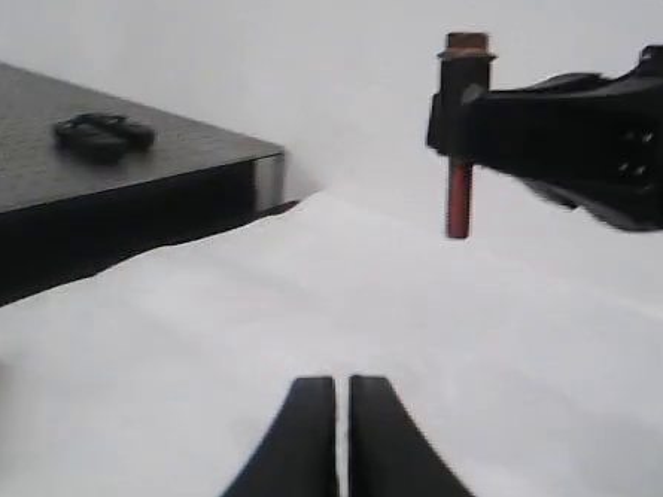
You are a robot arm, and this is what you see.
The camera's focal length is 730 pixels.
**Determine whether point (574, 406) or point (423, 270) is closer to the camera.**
point (574, 406)

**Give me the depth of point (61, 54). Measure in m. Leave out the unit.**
1.058

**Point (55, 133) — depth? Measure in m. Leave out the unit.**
0.764

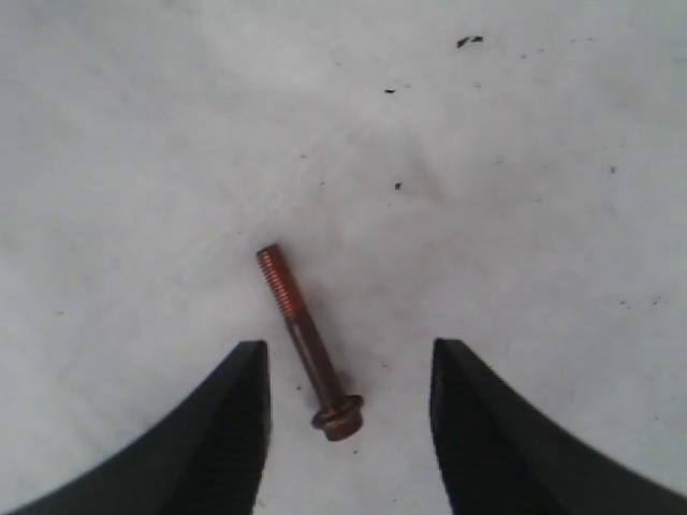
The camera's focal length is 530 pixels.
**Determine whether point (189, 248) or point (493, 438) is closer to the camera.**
point (493, 438)

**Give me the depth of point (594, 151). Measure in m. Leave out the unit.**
0.224

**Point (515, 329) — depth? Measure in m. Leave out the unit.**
0.221

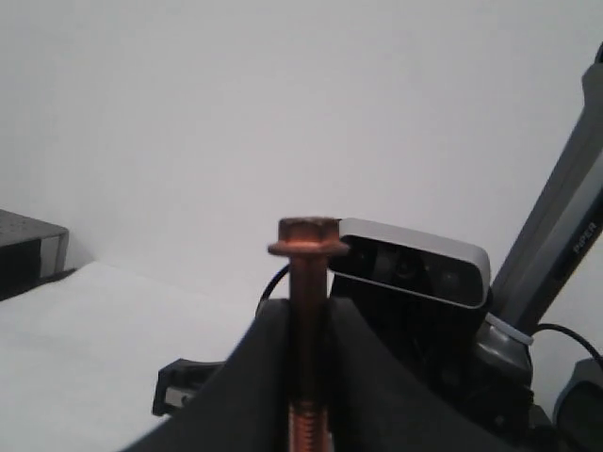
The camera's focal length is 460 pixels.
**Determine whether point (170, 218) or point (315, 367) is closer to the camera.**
point (315, 367)

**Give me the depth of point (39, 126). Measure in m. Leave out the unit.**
0.765

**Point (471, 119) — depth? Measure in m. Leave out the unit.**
0.657

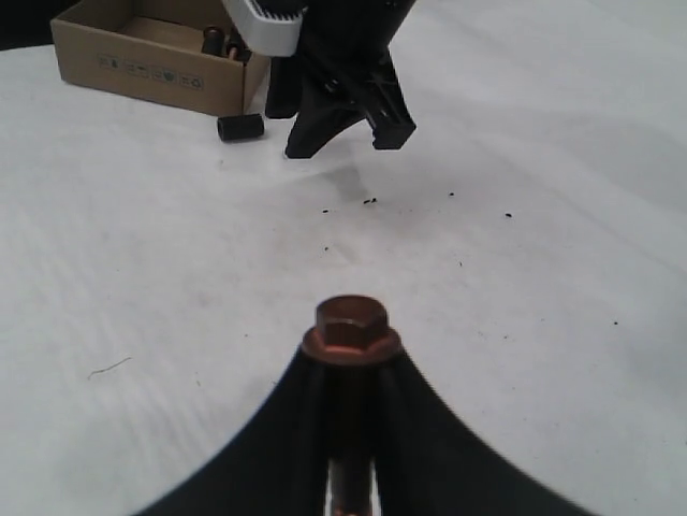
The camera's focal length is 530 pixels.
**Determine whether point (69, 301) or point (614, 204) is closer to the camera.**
point (69, 301)

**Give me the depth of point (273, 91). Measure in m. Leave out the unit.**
0.314

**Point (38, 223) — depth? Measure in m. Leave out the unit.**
0.314

